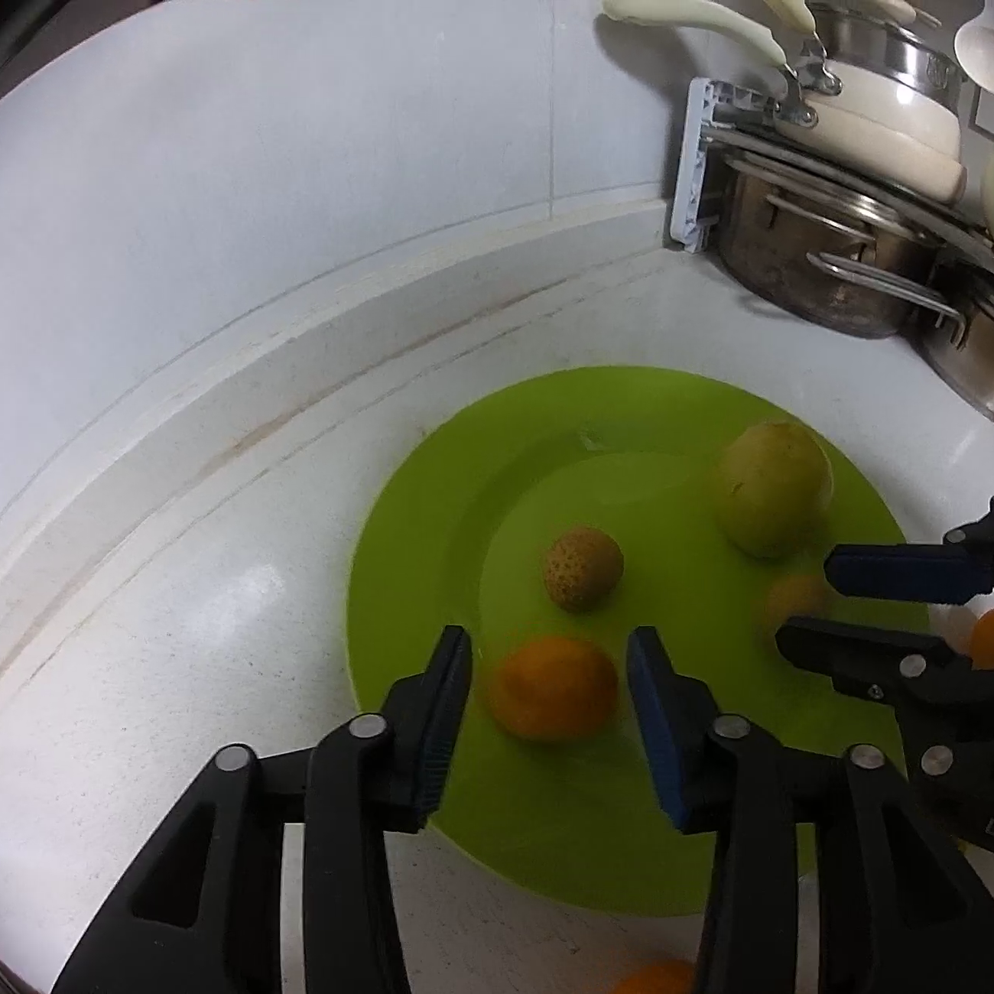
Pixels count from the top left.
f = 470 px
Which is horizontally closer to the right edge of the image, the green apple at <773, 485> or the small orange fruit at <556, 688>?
the green apple

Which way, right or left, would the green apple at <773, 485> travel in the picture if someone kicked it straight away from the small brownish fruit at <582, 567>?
right

